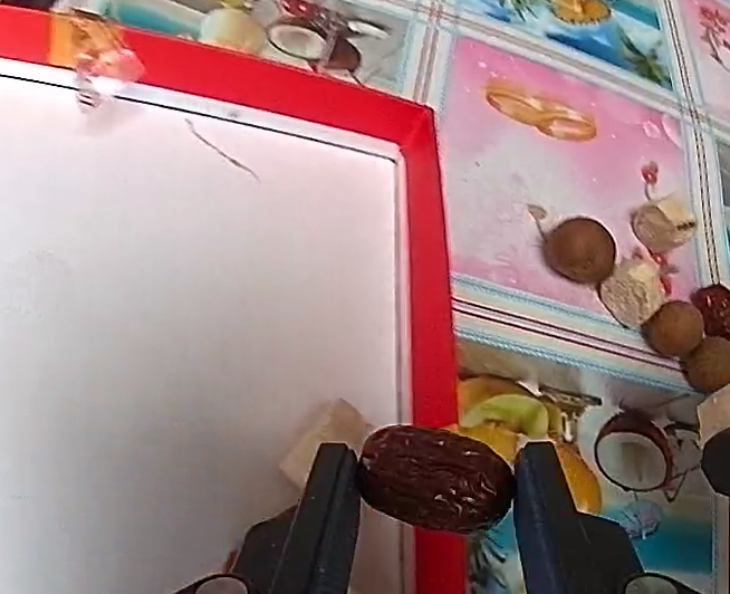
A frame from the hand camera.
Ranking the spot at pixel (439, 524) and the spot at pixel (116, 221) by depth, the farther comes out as the spot at pixel (116, 221).
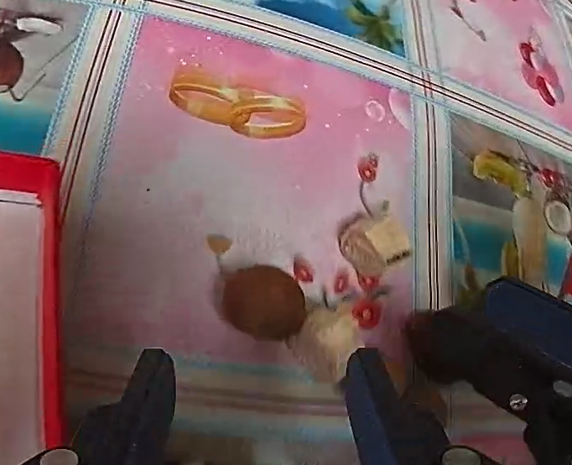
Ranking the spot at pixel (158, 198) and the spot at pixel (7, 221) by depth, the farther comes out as the spot at pixel (158, 198).
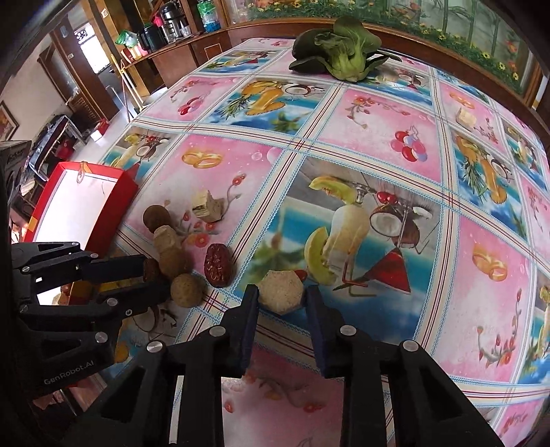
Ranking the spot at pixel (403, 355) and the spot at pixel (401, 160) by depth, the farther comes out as the spot at pixel (401, 160).
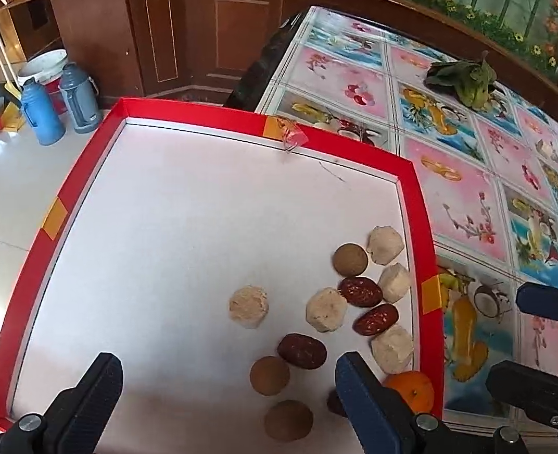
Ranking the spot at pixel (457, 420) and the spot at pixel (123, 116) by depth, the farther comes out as the spot at pixel (123, 116).
